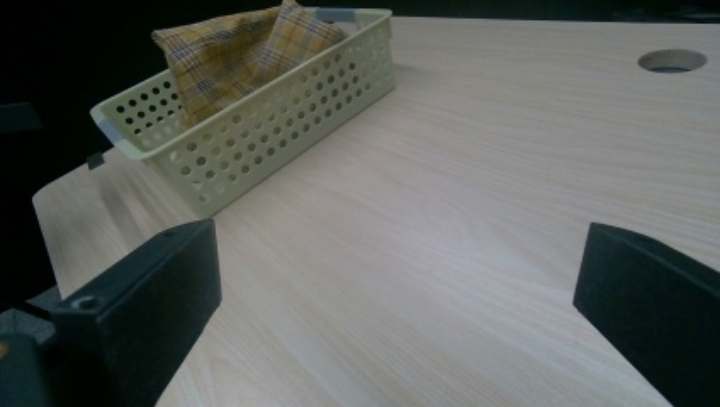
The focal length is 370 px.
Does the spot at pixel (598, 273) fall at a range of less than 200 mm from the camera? yes
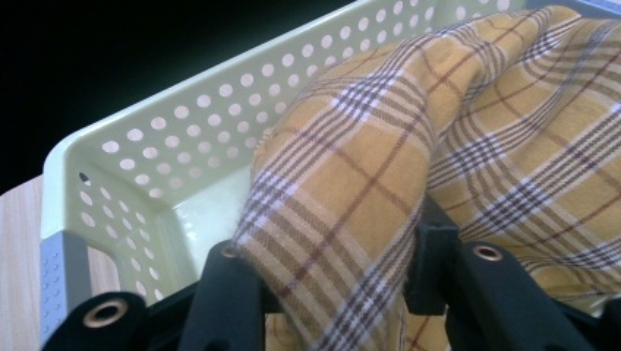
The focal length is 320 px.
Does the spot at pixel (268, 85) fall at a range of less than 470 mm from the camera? yes
